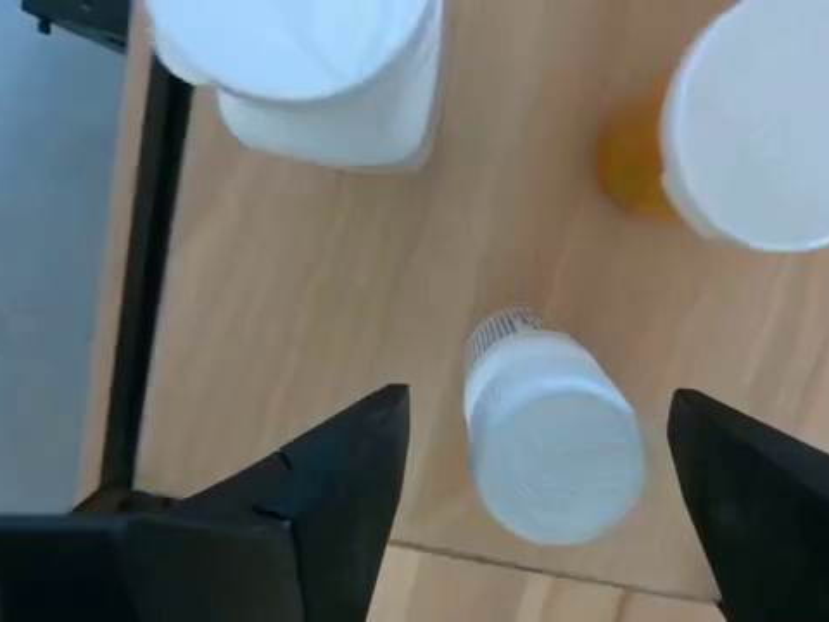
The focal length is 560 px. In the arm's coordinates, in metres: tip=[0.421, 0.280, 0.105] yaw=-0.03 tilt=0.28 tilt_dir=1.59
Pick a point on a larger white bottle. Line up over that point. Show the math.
Larger white bottle: pixel (308, 78)
Where the gripper would land: (543, 413)
Gap right in the picture ~ -0.036 m
Gap up in the picture ~ 0.056 m
Picture right, in the arm's axes = (cos(yaw), sin(yaw)) = (cos(-0.03), sin(-0.03)) = (1.000, -0.030)
Picture up, in the arm's axes = (-sin(yaw), cos(yaw)) = (0.030, 1.000)
Move = gap right * picture right + gap up * picture up = -0.036 * (1.000, -0.030) + 0.056 * (0.030, 1.000) = (-0.034, 0.057) m
Target = tip + move = (0.421, 0.280) + (-0.034, 0.057) = (0.387, 0.337) m
Length of the move = sqrt((-0.034)**2 + 0.057**2) = 0.066 m
Lined up before the move (within 0.02 m)? 0.066 >= 0.02, so no
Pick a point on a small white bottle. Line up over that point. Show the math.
Small white bottle: pixel (551, 444)
Where the gripper would land: (543, 413)
Gap right in the picture ~ 0.002 m
Gap up in the picture ~ -0.006 m
Picture right, in the arm's axes = (cos(yaw), sin(yaw)) = (cos(-0.03), sin(-0.03)) = (1.000, -0.030)
Picture up, in the arm's axes = (-sin(yaw), cos(yaw)) = (0.030, 1.000)
Move = gap right * picture right + gap up * picture up = 0.002 * (1.000, -0.030) + (-0.006) * (0.030, 1.000) = (0.002, -0.006) m
Target = tip + move = (0.421, 0.280) + (0.002, -0.006) = (0.423, 0.274) m
Length of the move = sqrt(0.002**2 + (-0.006)**2) = 0.006 m
Lined up before the move (within 0.02 m)? 0.006 < 0.02, so yes
